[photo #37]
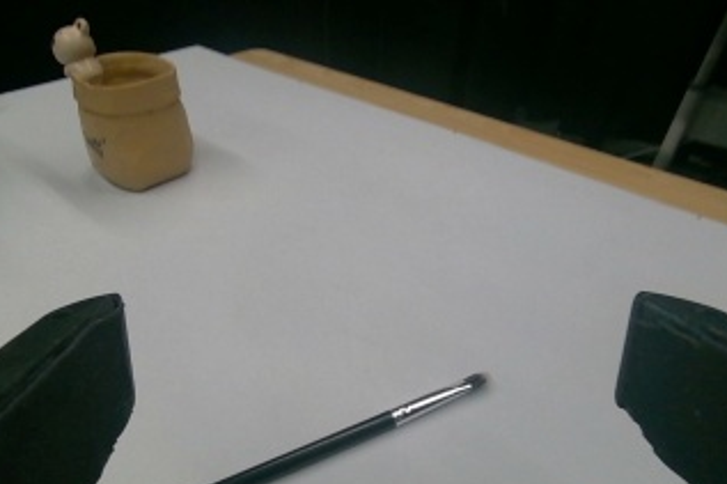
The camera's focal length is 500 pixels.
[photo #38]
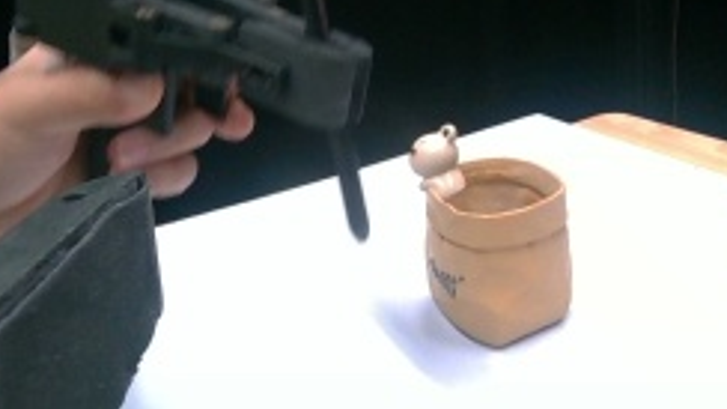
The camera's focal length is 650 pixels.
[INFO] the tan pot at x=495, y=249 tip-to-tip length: 10.5 centimetres.
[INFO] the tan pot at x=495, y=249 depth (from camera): 31.3 centimetres.
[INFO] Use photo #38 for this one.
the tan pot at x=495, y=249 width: 7.4 centimetres.
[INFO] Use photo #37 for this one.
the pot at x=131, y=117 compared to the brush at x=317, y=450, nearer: The brush.
